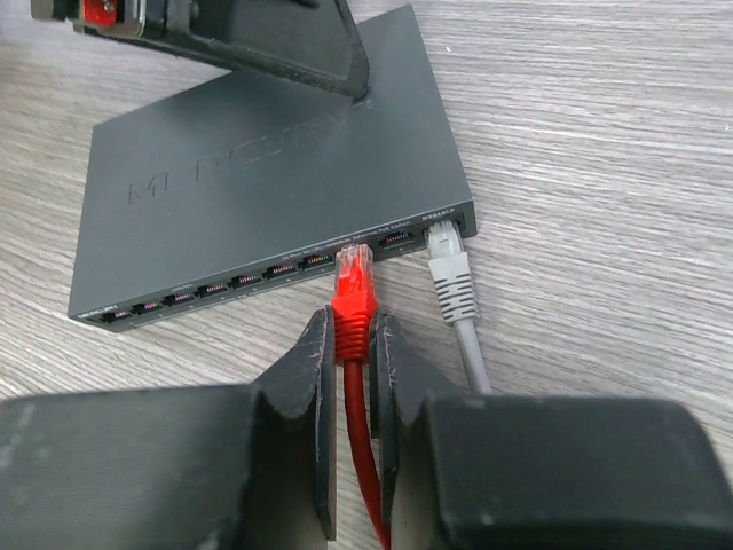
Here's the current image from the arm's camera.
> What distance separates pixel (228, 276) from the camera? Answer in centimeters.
Approximately 15.9 cm.
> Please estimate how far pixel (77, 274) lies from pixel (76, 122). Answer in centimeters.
It comes to 13.5 cm.
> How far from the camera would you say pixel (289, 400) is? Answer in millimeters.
Estimated at 78 mm.
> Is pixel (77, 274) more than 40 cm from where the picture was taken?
No.
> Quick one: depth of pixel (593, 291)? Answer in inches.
Somewhere near 5.7 in.
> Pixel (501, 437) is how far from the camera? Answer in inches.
The camera is 1.3 in from pixel (501, 437).
